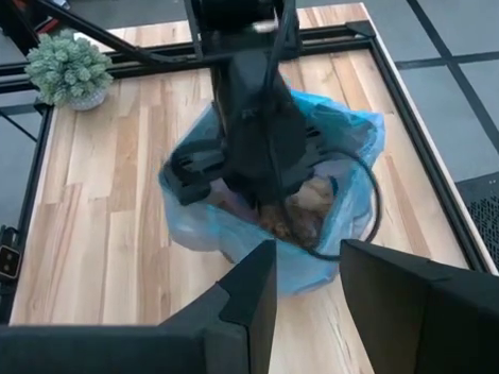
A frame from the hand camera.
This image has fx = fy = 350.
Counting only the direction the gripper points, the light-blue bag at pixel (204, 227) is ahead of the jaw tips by 22.9cm.
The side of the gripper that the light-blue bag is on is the left.
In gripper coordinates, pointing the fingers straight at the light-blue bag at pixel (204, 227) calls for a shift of 8.5cm to the left and 10.5cm down.
